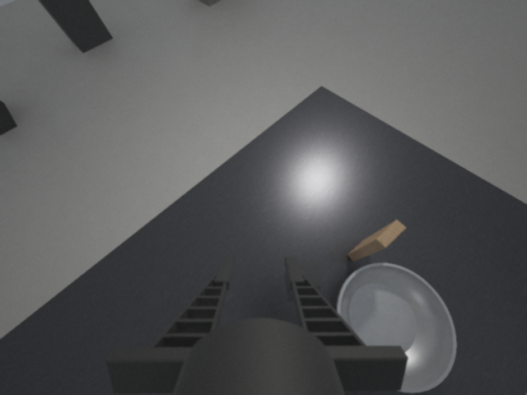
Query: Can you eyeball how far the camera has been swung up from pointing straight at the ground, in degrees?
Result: 25
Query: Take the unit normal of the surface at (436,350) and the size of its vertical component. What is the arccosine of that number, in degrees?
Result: 58
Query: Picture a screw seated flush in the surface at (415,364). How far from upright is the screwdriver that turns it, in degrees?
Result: 45
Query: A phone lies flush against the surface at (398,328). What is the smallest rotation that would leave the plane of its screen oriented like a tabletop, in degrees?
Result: 0
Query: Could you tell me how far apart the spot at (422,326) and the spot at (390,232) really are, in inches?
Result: 6
